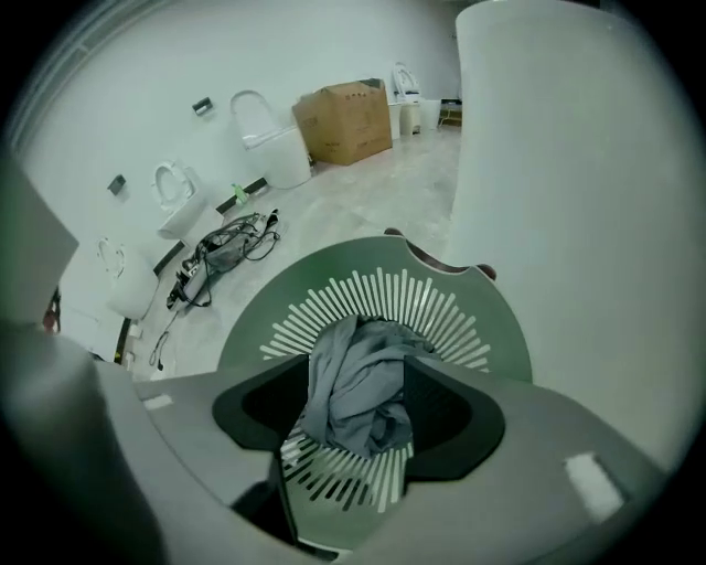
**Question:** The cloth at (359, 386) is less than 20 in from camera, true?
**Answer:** Yes.

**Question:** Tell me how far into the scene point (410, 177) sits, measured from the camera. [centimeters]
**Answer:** 90.8 cm.

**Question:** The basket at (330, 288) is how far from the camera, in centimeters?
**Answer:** 28.0 cm.

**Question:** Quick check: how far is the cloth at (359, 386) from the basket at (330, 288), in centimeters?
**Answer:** 16.2 cm.

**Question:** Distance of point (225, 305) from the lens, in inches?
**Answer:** 25.9 in.

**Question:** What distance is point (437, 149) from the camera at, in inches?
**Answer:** 45.2 in.

